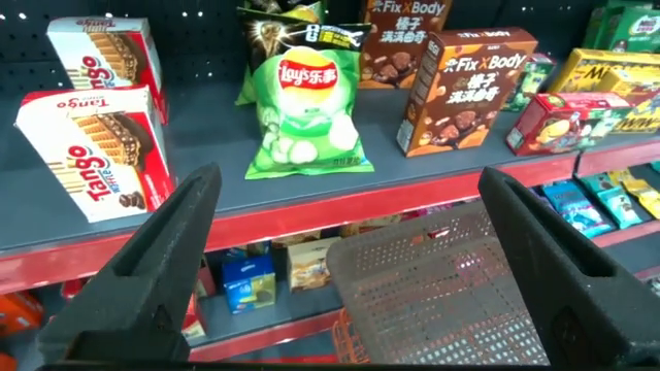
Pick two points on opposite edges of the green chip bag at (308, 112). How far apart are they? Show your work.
Actual size: about 19.5 cm
Edges: (304, 22), (311, 174)
Size in the image = sqrt((311 - 304)^2 + (174 - 22)^2) = 152 px
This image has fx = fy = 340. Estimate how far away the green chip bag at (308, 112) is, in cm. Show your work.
Depth = focal length * actual size / size in the image = 340 * 19.5 / 152 = 43.6 cm
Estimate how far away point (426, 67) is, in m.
0.416
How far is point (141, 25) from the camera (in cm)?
40.7
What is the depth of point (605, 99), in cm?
50.0
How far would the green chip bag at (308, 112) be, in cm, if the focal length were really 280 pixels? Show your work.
Depth = focal length * actual size / size in the image = 280 * 19.5 / 152 = 35.9 cm
